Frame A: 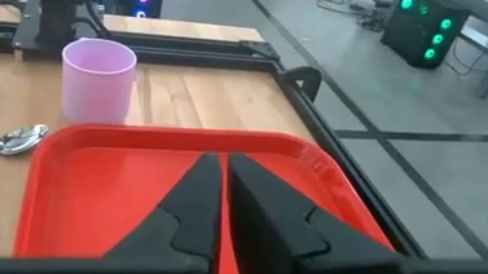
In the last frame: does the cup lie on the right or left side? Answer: left
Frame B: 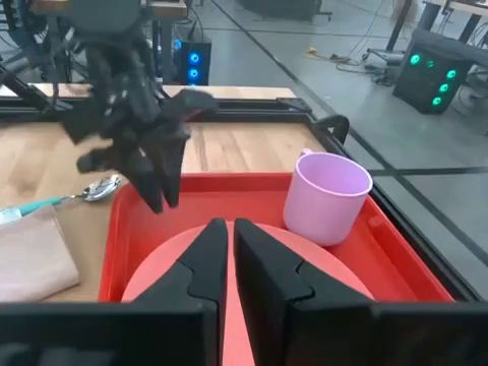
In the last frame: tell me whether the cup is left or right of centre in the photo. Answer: right
